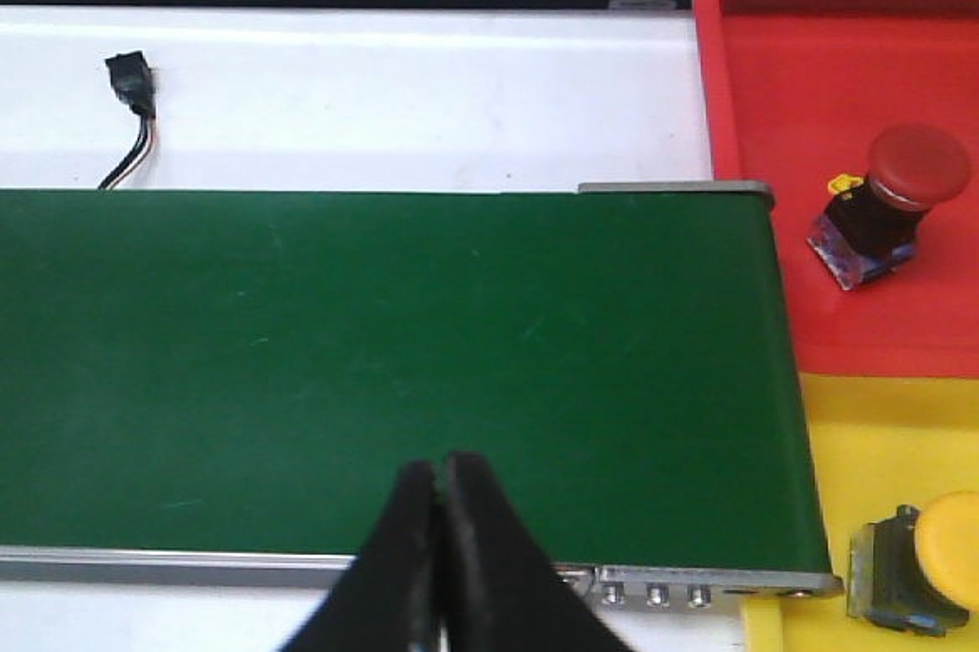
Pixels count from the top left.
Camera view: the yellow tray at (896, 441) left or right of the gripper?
Right.
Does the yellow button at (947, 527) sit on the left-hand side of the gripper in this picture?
No.
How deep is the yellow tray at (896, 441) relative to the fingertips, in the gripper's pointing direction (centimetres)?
Roughly 21 centimetres ahead of the tips.
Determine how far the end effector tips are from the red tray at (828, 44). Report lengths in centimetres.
roughly 44 centimetres
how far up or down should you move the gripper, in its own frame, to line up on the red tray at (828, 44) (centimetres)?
The up/down offset of the red tray at (828, 44) from the tool axis, in the end effector's frame, is 4 centimetres up.
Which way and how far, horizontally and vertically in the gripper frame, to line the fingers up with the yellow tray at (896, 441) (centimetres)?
Move 19 centimetres to the right and 11 centimetres down.
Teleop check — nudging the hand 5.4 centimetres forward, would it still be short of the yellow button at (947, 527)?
Yes.
